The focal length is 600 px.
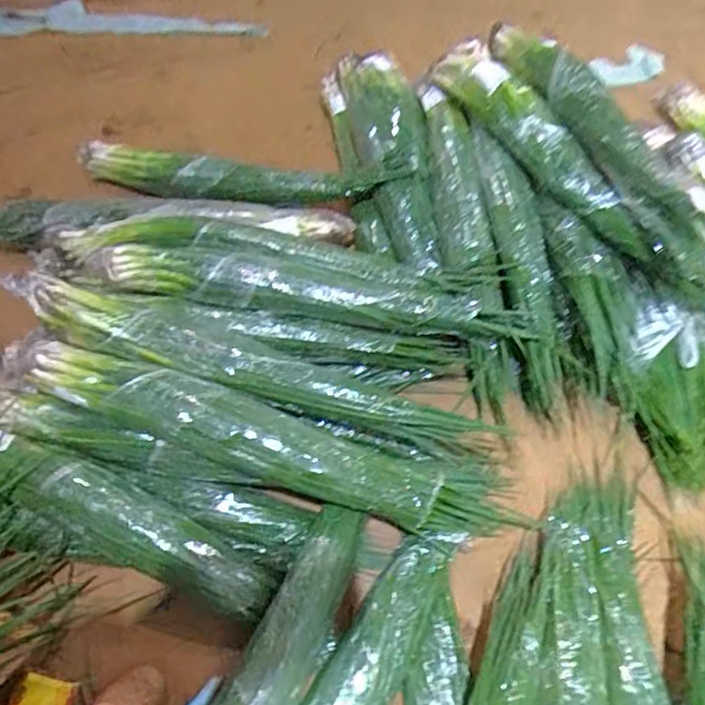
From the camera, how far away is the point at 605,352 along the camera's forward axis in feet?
3.417

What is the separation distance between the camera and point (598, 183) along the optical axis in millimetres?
1047

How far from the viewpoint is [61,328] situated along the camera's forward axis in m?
0.995

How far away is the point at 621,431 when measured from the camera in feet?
3.502

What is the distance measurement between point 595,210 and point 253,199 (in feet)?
2.303

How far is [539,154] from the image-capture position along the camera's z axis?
107.9cm

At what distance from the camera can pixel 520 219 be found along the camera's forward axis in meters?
1.097

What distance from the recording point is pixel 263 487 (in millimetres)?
1008

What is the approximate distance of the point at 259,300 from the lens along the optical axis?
105.7 cm

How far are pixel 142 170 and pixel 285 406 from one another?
76.4 cm

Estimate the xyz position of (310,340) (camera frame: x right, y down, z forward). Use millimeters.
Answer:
(-75, -21, 1067)

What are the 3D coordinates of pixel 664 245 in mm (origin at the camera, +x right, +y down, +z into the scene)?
(516, -177, 993)

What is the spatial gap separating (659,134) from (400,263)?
67.2 centimetres

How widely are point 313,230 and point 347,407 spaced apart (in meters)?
0.412

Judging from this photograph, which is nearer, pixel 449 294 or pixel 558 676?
pixel 558 676

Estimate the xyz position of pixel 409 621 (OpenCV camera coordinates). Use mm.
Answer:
(85, 404, 901)

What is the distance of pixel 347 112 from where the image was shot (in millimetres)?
1262

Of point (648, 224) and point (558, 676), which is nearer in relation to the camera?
point (558, 676)

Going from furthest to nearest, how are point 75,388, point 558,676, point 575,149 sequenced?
1. point 575,149
2. point 75,388
3. point 558,676

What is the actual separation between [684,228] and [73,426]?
103.8 cm

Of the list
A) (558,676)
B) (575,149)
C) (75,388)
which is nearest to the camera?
(558,676)

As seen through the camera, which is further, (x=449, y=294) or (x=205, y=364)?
(x=449, y=294)

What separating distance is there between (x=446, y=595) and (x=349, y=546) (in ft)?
0.557
